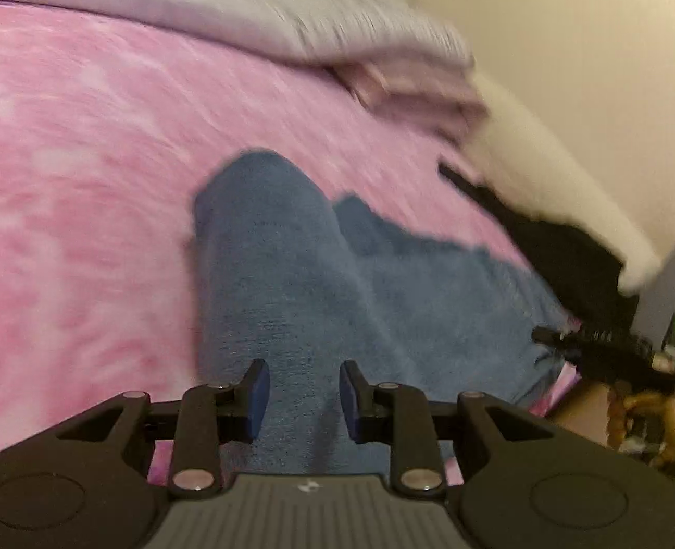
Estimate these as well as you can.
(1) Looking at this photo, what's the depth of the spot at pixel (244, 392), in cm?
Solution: It's roughly 10.2cm from the lens.
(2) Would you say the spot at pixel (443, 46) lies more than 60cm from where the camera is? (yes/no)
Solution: Yes
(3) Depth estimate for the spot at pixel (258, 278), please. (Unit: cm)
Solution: 18.3cm.
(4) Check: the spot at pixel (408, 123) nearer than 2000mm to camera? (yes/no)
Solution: Yes
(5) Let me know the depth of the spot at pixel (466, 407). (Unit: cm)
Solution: About 8.7cm.
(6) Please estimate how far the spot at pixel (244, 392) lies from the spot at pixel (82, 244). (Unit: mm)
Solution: ~183mm
